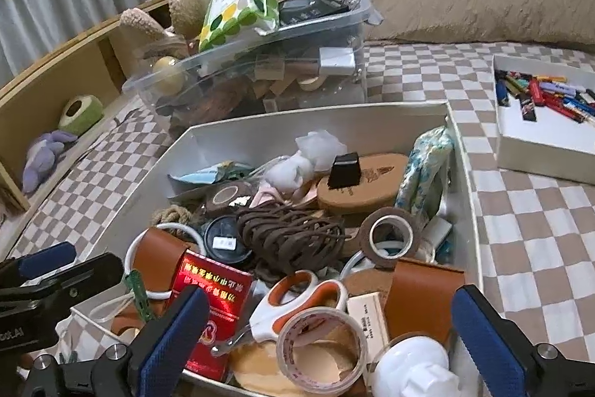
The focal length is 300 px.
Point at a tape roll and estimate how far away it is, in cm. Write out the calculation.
Location: (396, 217)
Edges: (363, 252), (415, 221)
Apparent span = sqrt((415 - 363)^2 + (252 - 221)^2) = 61 px
Real span ≈ 4.1 cm
Distance from the camera = focal length * real span / apparent span = 300 * 4.1 / 61 = 20.2 cm
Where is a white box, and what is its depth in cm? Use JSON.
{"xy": [556, 146], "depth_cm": 28.3}
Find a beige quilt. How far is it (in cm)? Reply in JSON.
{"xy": [437, 4], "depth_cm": 65.5}
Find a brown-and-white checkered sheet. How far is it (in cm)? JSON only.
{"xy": [579, 266], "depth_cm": 22.1}
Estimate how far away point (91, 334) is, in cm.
25.8
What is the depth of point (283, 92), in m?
0.395
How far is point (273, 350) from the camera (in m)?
0.172
